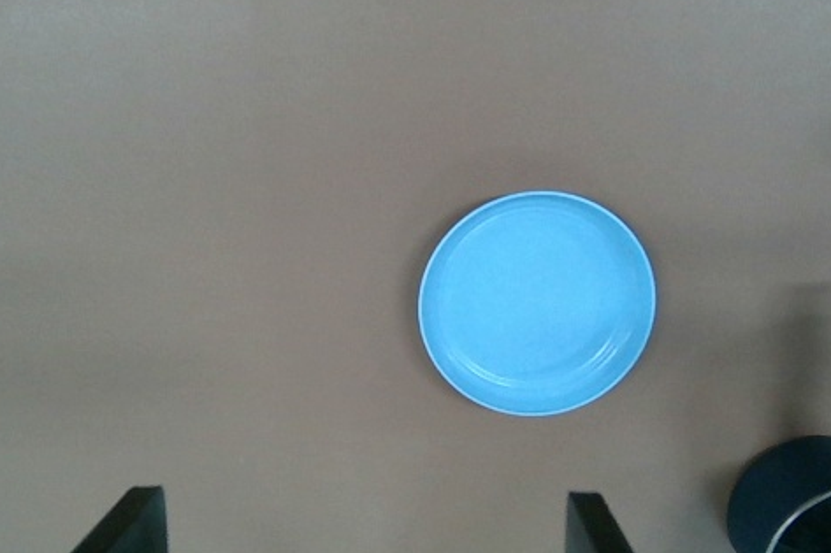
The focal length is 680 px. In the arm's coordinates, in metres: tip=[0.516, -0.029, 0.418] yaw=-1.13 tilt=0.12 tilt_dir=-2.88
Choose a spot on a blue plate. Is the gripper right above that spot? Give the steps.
Blue plate: at (536, 302)
Going straight down, the gripper lands at: (409, 216)
Offset right in the picture ≈ 0.109 m
Offset up in the picture ≈ -0.077 m
Picture right, in the arm's axes = (cos(yaw), sin(yaw)) = (cos(-1.13), sin(-1.13)) = (0.427, -0.904)
Picture up, in the arm's axes = (-sin(yaw), cos(yaw)) = (0.904, 0.427)
Move = offset right * picture right + offset up * picture up = 0.109 * (0.427, -0.904) + (-0.077) * (0.904, 0.427) = (-0.023, -0.131) m
Goal = tip + move = (0.516, -0.029) + (-0.023, -0.131) = (0.493, -0.160) m
Length of the move = sqrt((-0.023)^2 + (-0.131)^2) = 0.133 m
Lined up (within 0.02 m)? 0.133 >= 0.02, so no
